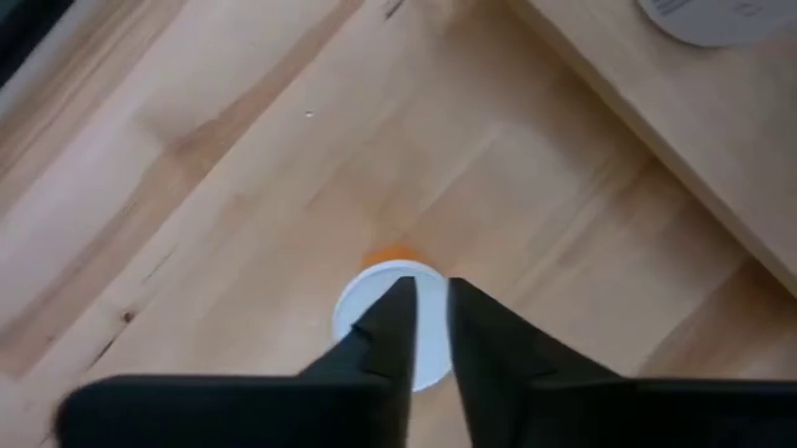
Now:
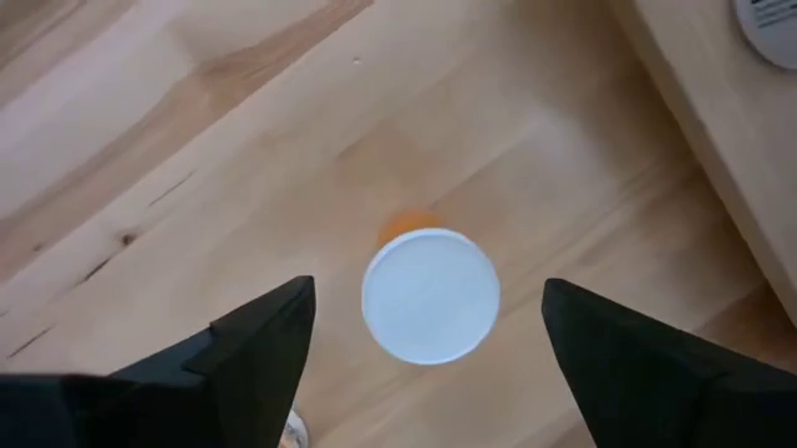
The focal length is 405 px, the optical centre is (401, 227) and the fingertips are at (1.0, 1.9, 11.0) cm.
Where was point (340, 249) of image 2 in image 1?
[322, 295]
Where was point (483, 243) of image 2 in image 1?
[461, 262]
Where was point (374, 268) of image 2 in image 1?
[338, 311]
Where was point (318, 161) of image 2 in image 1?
[289, 213]
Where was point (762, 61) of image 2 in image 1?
[678, 43]
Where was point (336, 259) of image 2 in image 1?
[319, 305]
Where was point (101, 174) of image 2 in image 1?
[95, 262]
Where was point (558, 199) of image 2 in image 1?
[527, 205]
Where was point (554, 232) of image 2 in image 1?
[530, 237]
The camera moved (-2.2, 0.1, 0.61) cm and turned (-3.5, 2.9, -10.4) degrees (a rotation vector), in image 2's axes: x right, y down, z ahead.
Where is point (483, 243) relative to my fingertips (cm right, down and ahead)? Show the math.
Same point in image 1: (461, 262)
Lens distortion: small
Corrected for the turn = (461, 262) rotated by (3.5, -2.9, 10.4) degrees = (435, 245)
Disparity in x = 435 - 483 = -48 px
Pixels from centre = 435 - 401 = 34 px
Depth = (focal length * move right - pixels from centre * move ahead) / disparity = (405 * (-2.2) - 34 * 0.61) / (-48) = (-891 - 20.74) / (-48) = -911.74 / (-48) = 19.0 cm
Right of the camera = (x - centre x) * depth / focal length = (483 - 401) * 19.0 / 405 = 3.8 cm
Down from the camera = (y - centre y) * depth / focal length = (243 - 227) * 19.0 / 405 = 0.8 cm
Offset = (right, down, depth) - fingertips = (3.8, 0.8, 19.0) - (1.0, 1.9, 11.0) = (2.8, -1.1, 8.0) cm
Between the fingers? no
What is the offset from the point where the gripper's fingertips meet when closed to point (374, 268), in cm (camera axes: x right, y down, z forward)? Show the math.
Same point in image 1: (338, 311)
Lens distortion: small
Corrected for the turn = (338, 311) rotated by (3.5, -2.9, 10.4) degrees = (306, 272)
Disparity in x = 306 - 374 = -68 px
Pixels from centre = 306 - 401 = -95 px
Depth = (focal length * move right - pixels from centre * move ahead) / disparity = (405 * (-2.2) - (-95) * 0.61) / (-68) = (-891 - (-57.95)) / (-68) = -833.05 / (-68) = 12.3 cm
Right of the camera = (x - centre x) * depth / focal length = (374 - 401) * 12.3 / 405 = -0.8 cm
Down from the camera = (y - centre y) * depth / focal length = (268 - 227) * 12.3 / 405 = 1.2 cm
Offset = (right, down, depth) - fingertips = (-0.8, 1.2, 12.3) - (1.0, 1.9, 11.0) = (-1.8, -0.7, 1.3) cm
Between the fingers? maybe
